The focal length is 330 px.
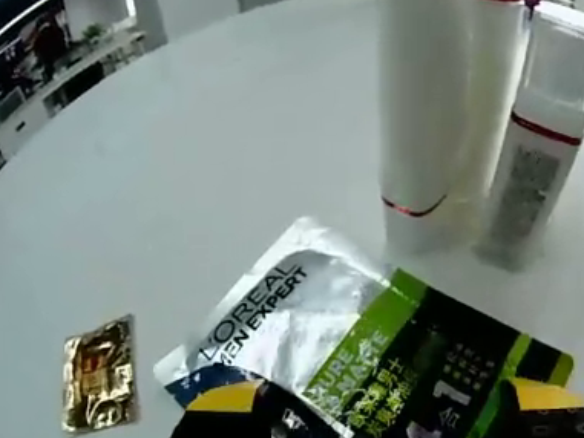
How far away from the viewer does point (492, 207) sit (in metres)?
0.118

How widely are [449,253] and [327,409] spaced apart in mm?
97

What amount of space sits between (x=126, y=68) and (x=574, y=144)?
0.960 m

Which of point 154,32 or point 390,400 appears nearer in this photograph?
point 390,400

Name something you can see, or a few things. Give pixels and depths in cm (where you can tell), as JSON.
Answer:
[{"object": "round white table", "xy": [161, 176], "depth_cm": 26.6}, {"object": "small gold sachet", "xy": [100, 374]}, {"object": "clear cap", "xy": [567, 60]}]

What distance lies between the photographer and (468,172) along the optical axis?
0.123 metres

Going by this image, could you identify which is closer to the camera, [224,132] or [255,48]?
[224,132]

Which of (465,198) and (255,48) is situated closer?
(465,198)

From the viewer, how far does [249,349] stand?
138 mm

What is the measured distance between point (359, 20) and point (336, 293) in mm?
594

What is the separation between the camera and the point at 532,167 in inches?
3.59

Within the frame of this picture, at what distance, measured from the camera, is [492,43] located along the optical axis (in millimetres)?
94

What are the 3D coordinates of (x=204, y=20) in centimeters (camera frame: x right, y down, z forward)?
(-81.3, -158.8, 223.1)

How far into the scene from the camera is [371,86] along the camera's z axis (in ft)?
0.992

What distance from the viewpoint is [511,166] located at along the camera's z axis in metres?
0.099

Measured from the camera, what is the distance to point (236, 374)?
13.1cm

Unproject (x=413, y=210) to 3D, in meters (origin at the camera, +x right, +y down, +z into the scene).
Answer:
(0.052, -0.004, 0.133)

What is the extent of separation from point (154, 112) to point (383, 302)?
385mm
